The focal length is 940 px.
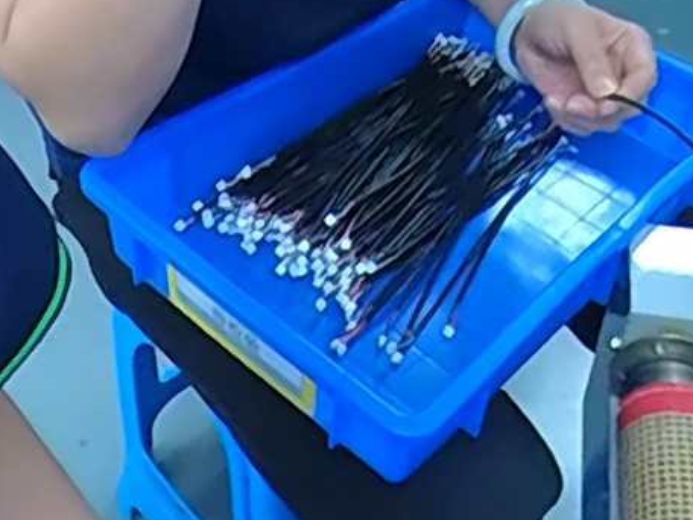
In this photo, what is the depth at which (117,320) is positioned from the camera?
100.4 centimetres

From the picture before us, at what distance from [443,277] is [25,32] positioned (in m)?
0.314

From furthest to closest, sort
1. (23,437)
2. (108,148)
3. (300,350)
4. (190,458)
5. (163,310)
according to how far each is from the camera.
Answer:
(190,458) → (163,310) → (108,148) → (300,350) → (23,437)

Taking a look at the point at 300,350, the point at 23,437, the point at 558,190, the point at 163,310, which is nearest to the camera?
the point at 23,437

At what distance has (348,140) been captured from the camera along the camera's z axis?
73.5 cm

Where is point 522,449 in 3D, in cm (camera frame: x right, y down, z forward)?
(11.9, 12.8, 63.7)

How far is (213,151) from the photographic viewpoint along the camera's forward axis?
2.246 ft

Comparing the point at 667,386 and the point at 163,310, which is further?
the point at 163,310

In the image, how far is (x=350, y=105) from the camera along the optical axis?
2.517 feet

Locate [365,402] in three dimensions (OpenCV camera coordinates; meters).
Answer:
(0.010, 0.073, 0.488)

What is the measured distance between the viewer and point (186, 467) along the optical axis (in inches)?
43.84

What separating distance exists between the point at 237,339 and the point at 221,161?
168 mm

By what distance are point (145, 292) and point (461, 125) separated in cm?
29.6

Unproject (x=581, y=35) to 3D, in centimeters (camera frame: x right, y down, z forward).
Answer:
(15.6, -14.9, 62.2)

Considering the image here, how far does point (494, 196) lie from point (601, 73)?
0.150 metres

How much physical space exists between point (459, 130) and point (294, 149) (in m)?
0.143

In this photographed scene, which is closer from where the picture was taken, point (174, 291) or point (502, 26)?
point (174, 291)

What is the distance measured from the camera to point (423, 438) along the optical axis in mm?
493

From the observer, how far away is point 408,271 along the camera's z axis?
2.132 ft

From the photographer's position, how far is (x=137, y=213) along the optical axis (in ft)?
1.904

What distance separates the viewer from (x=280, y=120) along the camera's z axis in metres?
0.723

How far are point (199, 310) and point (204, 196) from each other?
12.0 centimetres

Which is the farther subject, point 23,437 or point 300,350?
point 300,350
